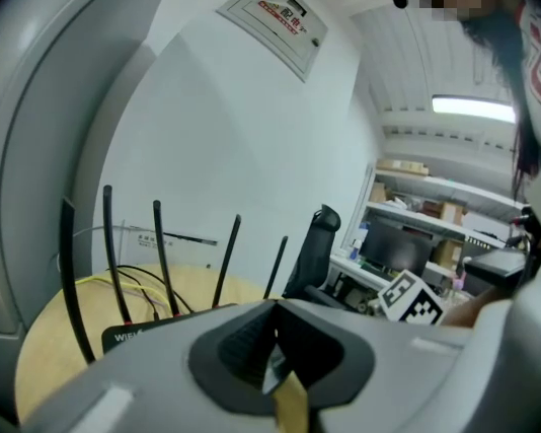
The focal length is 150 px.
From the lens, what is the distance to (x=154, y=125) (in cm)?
32.0

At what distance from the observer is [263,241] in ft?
2.154

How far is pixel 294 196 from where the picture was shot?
0.696m

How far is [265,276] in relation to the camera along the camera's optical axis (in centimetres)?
72.2

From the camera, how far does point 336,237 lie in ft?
5.258

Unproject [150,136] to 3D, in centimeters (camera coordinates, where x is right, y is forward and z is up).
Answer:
(-32.1, 32.3, 22.1)

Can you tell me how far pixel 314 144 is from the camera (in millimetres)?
692

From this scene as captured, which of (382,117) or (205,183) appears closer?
(205,183)

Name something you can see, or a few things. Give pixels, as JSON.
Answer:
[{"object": "ceiling lamp", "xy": [472, 107]}]

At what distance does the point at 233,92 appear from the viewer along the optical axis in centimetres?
41.8

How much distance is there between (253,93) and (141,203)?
0.507 metres

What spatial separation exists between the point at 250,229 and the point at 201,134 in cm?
37.9

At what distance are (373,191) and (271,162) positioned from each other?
5.243 ft

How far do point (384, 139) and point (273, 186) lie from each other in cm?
243.7

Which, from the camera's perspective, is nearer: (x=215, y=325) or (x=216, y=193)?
(x=215, y=325)

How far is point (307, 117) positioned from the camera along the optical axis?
2.041 ft

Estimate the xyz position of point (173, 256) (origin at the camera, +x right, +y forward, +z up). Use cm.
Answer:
(-30.1, 41.7, -12.1)

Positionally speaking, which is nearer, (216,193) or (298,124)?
(216,193)
